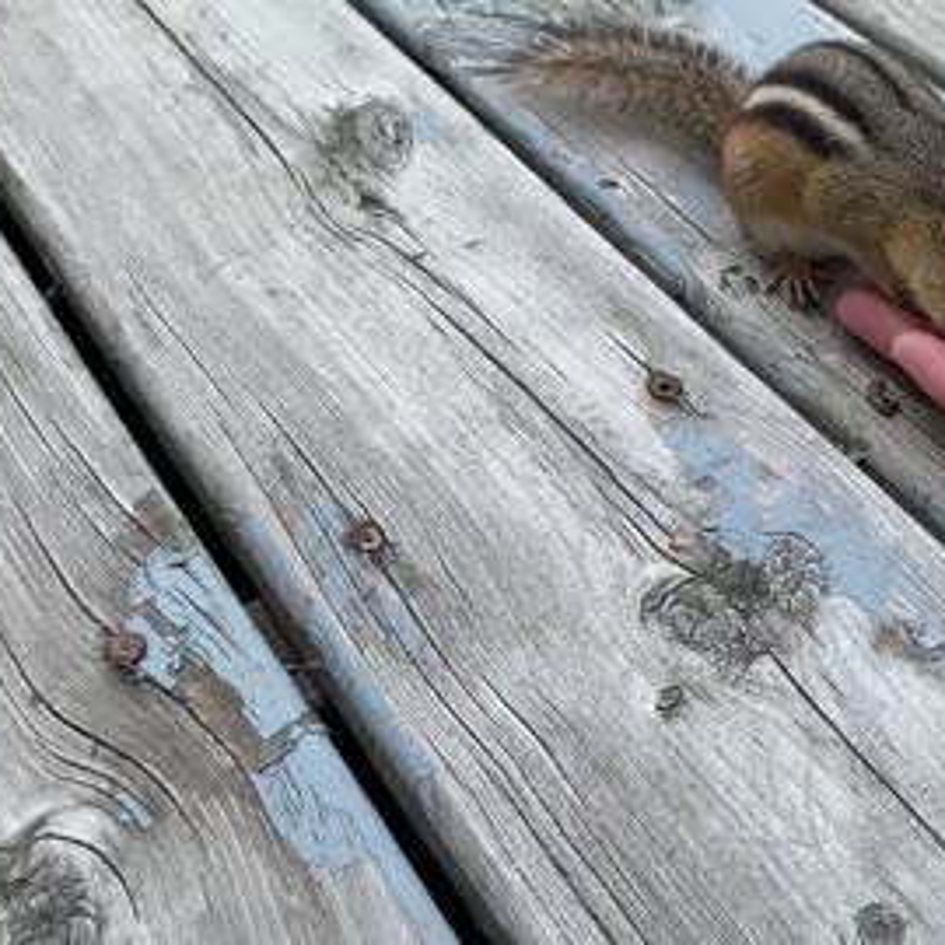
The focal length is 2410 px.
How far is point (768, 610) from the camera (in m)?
0.55
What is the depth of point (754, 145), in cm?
66.9
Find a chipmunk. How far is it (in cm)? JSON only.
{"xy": [852, 176], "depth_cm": 69.2}
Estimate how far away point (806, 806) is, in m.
0.51
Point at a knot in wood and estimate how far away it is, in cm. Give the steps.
Position in the image: (743, 603)
Endpoints: (663, 628), (824, 575)
Apparent size = √((824 − 663)² + (628 − 575)²) = 169 px
Real size ≈ 3.9 cm
Distance from the camera = focal length × real size / apparent size = 2410 × 3.9 / 169 = 55.6 cm
